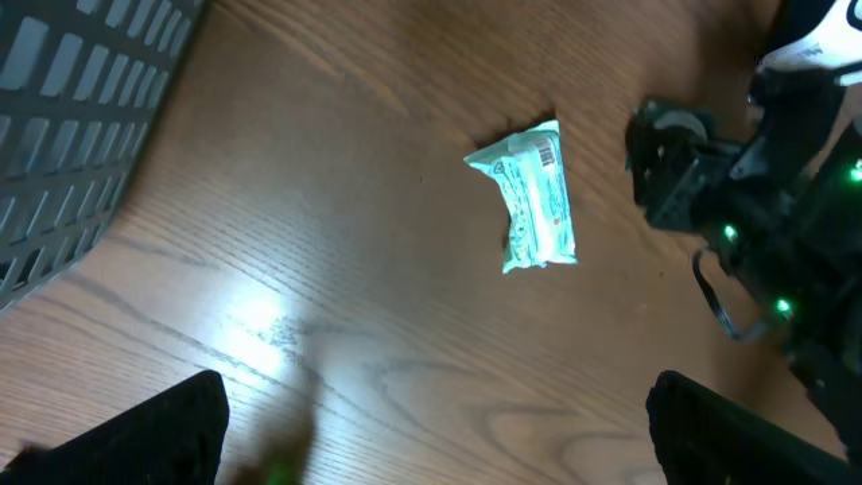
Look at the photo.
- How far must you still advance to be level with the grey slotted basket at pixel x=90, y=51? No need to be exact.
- 14 cm
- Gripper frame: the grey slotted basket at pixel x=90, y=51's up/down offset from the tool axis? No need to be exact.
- up: 6 cm
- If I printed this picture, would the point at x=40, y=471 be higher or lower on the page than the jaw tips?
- lower
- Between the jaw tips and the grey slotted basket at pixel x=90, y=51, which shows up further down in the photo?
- the jaw tips
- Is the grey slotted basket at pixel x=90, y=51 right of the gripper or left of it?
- left
